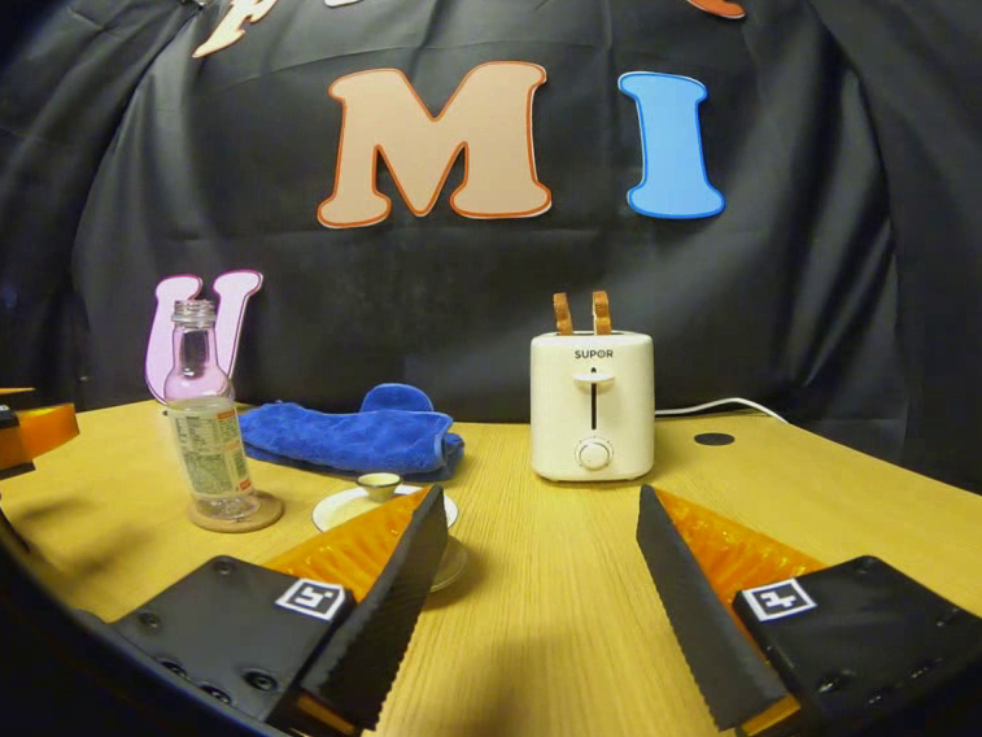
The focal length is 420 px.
For an observer opposite the camera and looking at it, does the bottle at pixel [214, 435] appear to the left of the white toaster?
Answer: no
Printed on a clear overhead transparency and flipped over, which side of the bottle at pixel [214, 435] would the white toaster show up on, right or left?
Answer: left
Using a camera frame where z increases straight out from the lens, is the z value of the white toaster smaller than that of the bottle at pixel [214, 435]?
Answer: no
If the round coaster at pixel [271, 506] were nudged toward the picture's centre line, which way would it travel, left or right?
Answer: right
